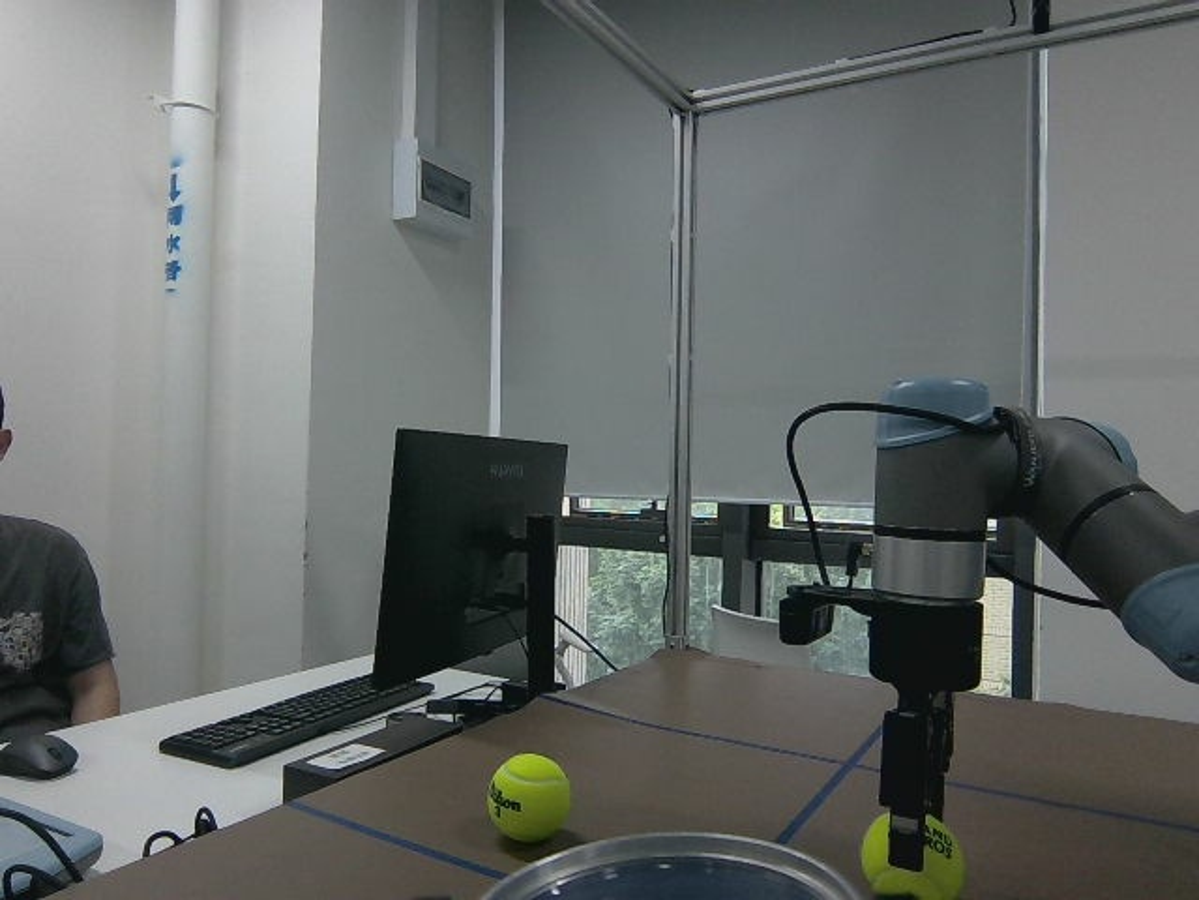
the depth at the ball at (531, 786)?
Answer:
27.6 inches
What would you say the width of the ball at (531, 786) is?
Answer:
2.6 inches
